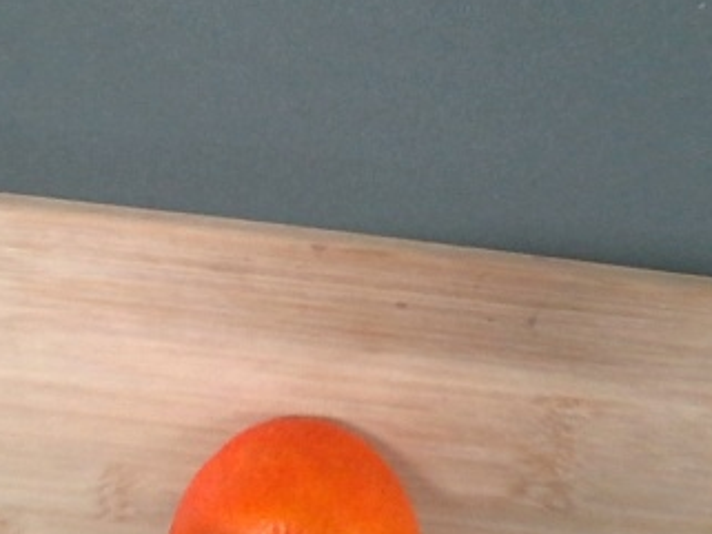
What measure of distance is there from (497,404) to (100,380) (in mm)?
113

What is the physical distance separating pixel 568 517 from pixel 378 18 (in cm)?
15.0

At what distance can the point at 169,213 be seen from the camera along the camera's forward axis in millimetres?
240

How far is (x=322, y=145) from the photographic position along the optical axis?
9.27 inches

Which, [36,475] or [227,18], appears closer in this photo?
[227,18]

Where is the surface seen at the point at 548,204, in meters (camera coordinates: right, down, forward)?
(0.053, -0.017, 0.238)

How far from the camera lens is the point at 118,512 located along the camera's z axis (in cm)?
25.5

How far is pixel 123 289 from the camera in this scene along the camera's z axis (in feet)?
0.777

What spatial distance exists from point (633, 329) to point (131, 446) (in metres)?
0.146

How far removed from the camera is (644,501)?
0.246 meters

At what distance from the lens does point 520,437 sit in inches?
9.57

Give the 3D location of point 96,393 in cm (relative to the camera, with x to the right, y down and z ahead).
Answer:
(-7.5, 3.7, 24.5)

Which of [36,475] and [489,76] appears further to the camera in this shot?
[36,475]

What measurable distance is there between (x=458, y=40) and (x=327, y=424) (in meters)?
0.108

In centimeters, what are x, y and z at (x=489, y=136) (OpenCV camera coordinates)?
(3.5, -3.5, 23.4)

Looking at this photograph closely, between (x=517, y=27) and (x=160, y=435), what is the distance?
0.150 m

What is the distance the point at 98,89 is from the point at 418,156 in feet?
0.288

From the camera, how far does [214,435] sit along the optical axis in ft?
0.810

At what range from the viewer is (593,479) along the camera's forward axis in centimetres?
24.5

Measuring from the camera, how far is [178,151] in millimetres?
237
